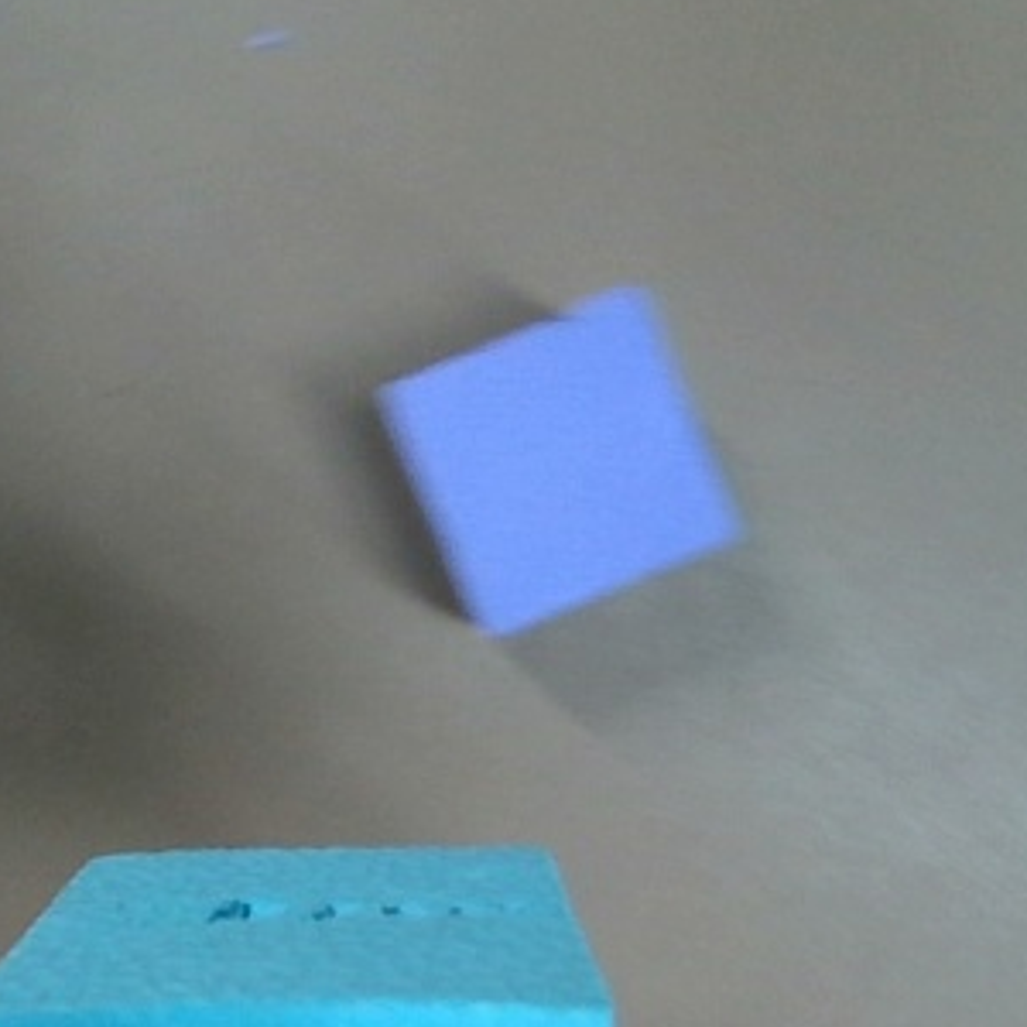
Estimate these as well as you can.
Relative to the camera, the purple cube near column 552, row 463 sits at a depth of 0.287 m.
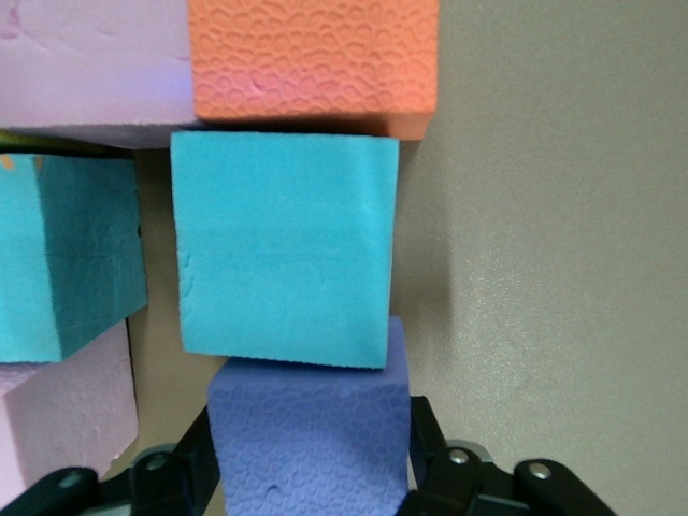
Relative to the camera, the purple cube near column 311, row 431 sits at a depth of 0.123 m.
